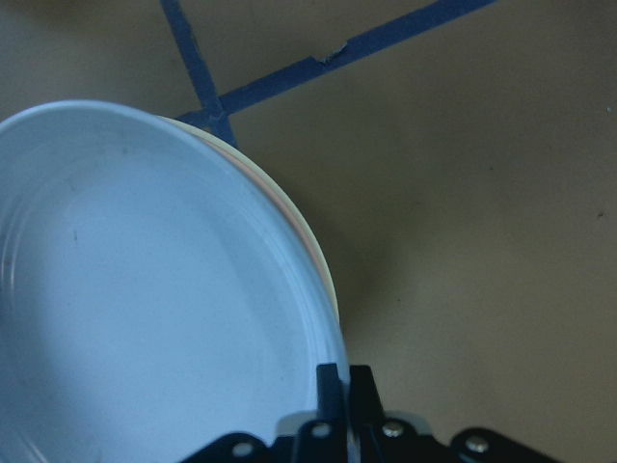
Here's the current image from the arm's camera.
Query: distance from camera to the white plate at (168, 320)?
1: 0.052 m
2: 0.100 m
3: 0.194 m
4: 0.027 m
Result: 3
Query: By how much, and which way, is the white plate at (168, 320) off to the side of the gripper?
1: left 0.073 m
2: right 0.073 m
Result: 1
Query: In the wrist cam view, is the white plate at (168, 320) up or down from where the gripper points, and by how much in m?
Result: Up 0.015 m.
